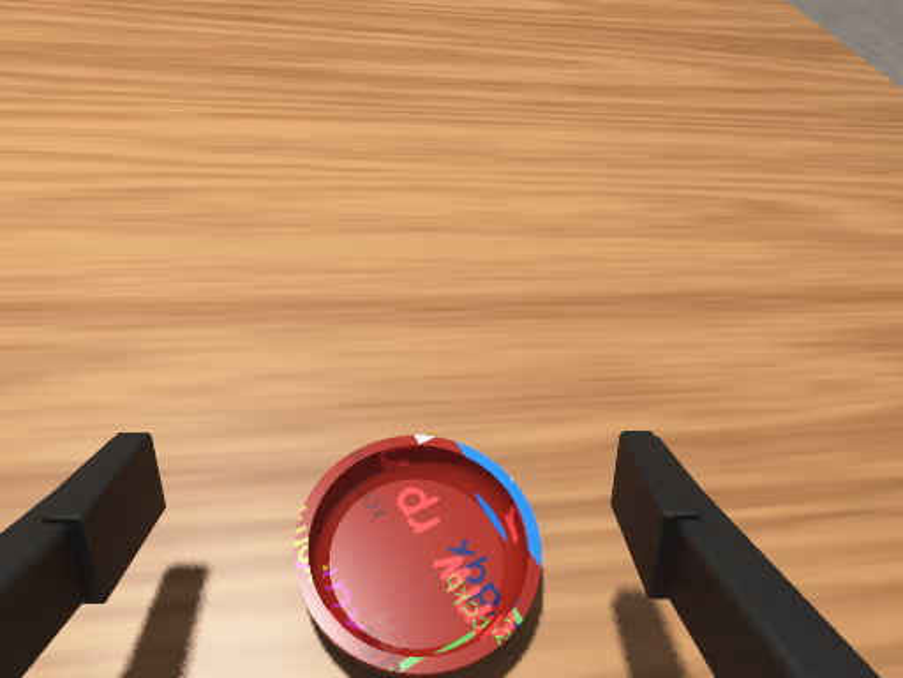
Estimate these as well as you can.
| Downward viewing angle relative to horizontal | 47 degrees |
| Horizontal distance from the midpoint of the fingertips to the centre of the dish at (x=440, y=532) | 9 millimeters |
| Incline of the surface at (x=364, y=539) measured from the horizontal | 0 degrees |
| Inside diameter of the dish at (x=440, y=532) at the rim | 50 millimeters |
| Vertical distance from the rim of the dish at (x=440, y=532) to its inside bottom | 9 millimeters |
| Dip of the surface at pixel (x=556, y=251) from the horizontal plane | 0 degrees |
